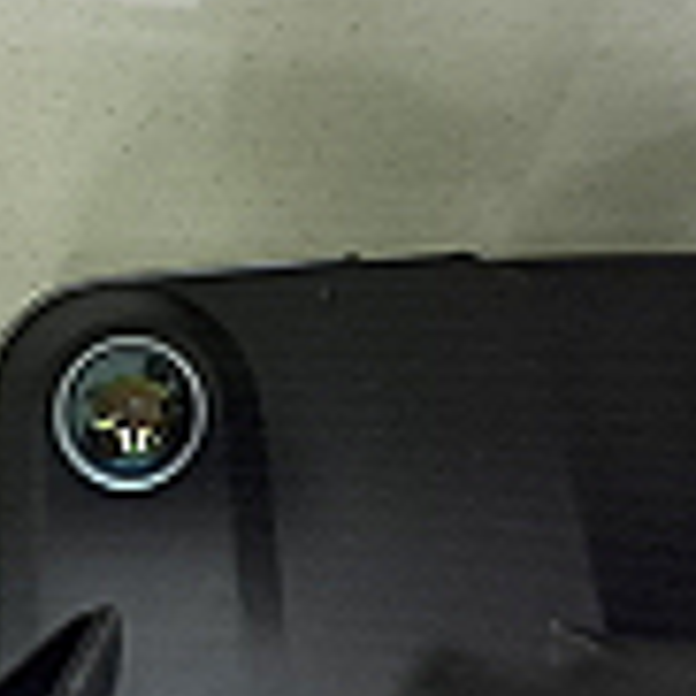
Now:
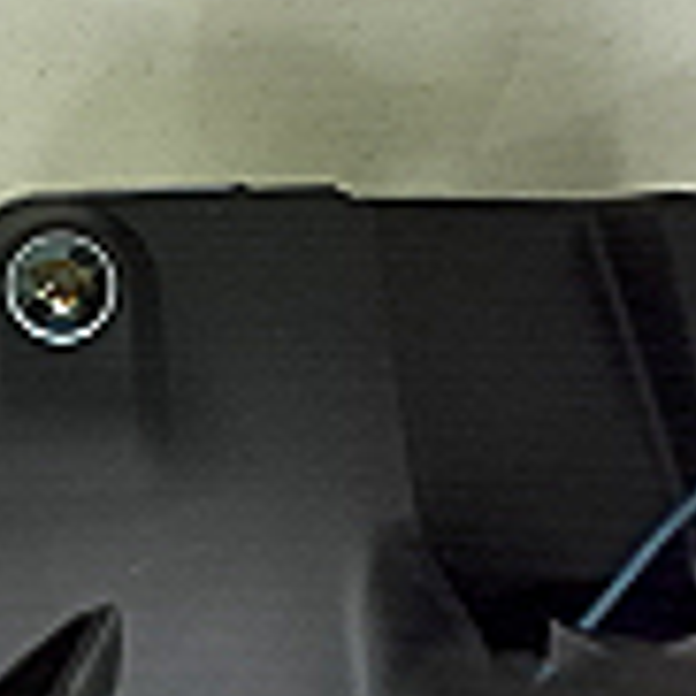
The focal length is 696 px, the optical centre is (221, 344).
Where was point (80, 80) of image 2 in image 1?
[119, 124]
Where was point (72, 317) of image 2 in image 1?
[147, 455]
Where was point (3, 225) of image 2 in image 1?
[50, 323]
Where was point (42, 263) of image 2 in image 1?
[103, 385]
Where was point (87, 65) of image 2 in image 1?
[128, 106]
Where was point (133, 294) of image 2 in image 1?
[227, 411]
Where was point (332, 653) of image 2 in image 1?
out of view
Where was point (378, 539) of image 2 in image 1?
out of view
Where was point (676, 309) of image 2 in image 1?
out of view
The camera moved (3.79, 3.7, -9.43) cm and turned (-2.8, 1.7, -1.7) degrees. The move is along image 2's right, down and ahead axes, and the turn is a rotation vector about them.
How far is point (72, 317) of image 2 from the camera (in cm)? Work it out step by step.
Same point in image 1: (147, 455)
Lens distortion: small
Without the rotation = (147, 455) rotated by (2.8, -1.7, 1.7) degrees = (124, 418)
Shift in y = 418 - 317 = 101 px
Pixels from centre = 418 - 344 = 74 px
Depth = (focal length * move down - pixels from centre * move ahead) / shift = (696 * 3.7 - 74 * (-9.43)) / 101 = (2575.2 - (-697.82)) / 101 = 3273.02 / 101 = 32.4 cm
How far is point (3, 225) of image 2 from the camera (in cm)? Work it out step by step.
Same point in image 1: (50, 323)
Lens distortion: small
Without the rotation = (50, 323) rotated by (2.8, -1.7, 1.7) degrees = (29, 283)
Shift in y = 283 - 225 = 58 px
Pixels from centre = 283 - 344 = -61 px
Depth = (focal length * move down - pixels from centre * move ahead) / shift = (696 * 3.7 - (-61) * (-9.43)) / 58 = (2575.2 - 575.23) / 58 = 1999.97 / 58 = 34.5 cm
